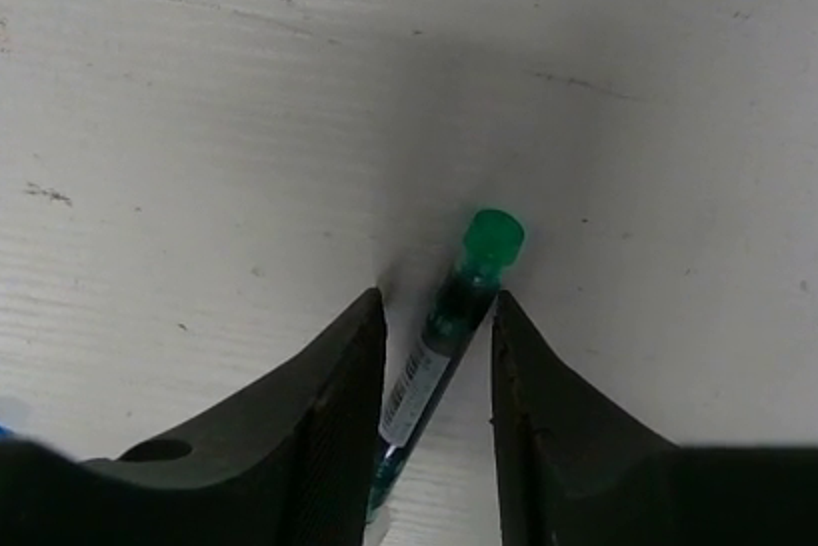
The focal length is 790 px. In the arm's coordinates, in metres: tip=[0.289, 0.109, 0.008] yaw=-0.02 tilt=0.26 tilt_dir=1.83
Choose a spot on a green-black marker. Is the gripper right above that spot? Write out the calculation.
Green-black marker: at (495, 235)
Going straight down, the gripper lands at: (437, 308)
Gap right in the picture ≈ 0.011 m
Gap up in the picture ≈ 0.021 m
Picture right, in the arm's axes = (cos(yaw), sin(yaw)) = (cos(-0.02), sin(-0.02)) = (1.000, -0.020)
Picture up, in the arm's axes = (-sin(yaw), cos(yaw)) = (0.020, 1.000)
Move = gap right × picture right + gap up × picture up = 0.011 × (1.000, -0.020) + 0.021 × (0.020, 1.000) = (0.011, 0.021) m
Target = tip + move = (0.289, 0.109) + (0.011, 0.021) = (0.300, 0.130) m
Distance to move = √(0.011² + 0.021²) = 0.024 m
Lined up (within 0.02 m)? 0.024 ≥ 0.02, so no
